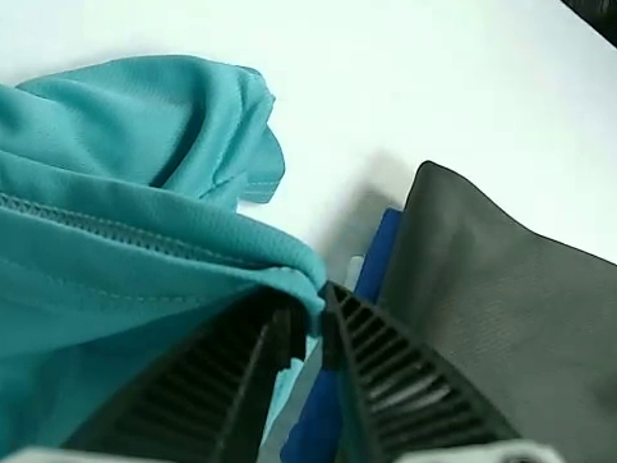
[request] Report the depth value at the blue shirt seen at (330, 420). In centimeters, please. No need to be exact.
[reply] From the viewpoint of this photo, the blue shirt seen at (330, 420) is 18 cm away.
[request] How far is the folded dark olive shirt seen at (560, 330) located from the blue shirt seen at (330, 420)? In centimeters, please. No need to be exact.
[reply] The straight-line distance between the folded dark olive shirt seen at (560, 330) and the blue shirt seen at (330, 420) is 9 cm.
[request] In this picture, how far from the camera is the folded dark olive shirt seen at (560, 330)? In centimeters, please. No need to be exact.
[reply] The estimated depth of the folded dark olive shirt seen at (560, 330) from the camera is 21 cm.
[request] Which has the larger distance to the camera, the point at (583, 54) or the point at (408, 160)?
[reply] Of the point at (583, 54) and the point at (408, 160), the more distant from the viewpoint is the point at (583, 54).
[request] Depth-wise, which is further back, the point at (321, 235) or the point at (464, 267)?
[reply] Comparing how far the point at (321, 235) and the point at (464, 267) are from the camera, the farther is the point at (321, 235).
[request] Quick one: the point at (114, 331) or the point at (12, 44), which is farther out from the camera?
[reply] Of the pair the point at (12, 44) and the point at (114, 331), the one farther out is the point at (12, 44).
